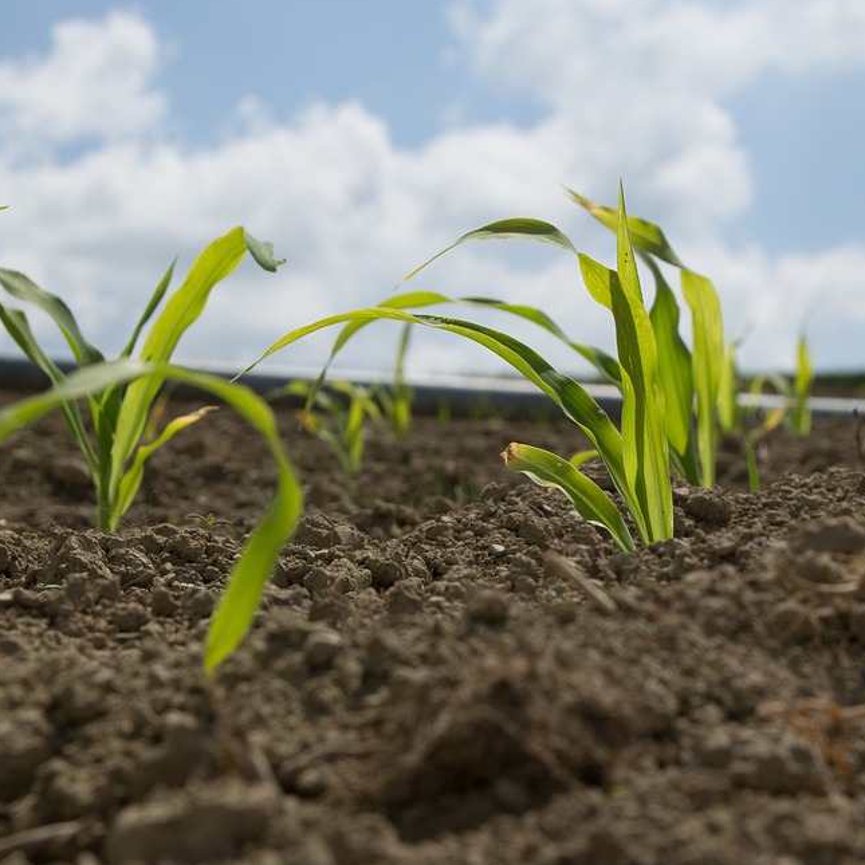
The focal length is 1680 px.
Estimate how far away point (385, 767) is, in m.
0.40
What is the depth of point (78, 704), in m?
0.43
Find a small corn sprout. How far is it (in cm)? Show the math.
Position in the image: (566, 392)
Endpoints: (439, 254), (672, 515)
Apparent size = √((672 − 439)² + (515 − 254)²) = 350 px
Physical size ≈ 11.7 cm
Distance = focal length × physical size ÷ apparent size = 1680 × 11.7 ÷ 350 = 56.2 cm
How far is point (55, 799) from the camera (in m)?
0.40
